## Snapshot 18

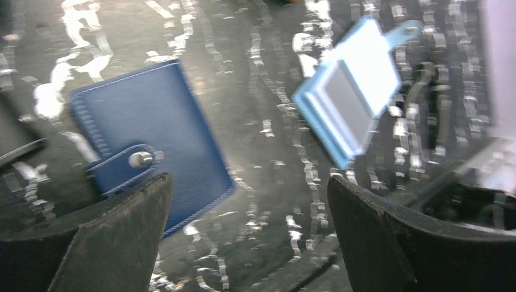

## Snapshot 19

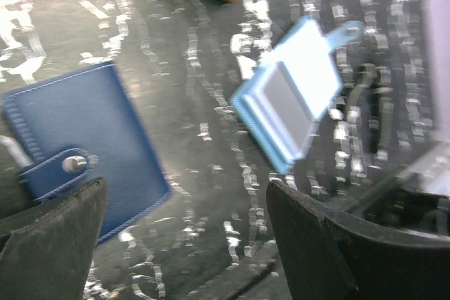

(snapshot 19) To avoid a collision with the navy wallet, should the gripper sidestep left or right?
right
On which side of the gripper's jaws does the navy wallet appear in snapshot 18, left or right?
left
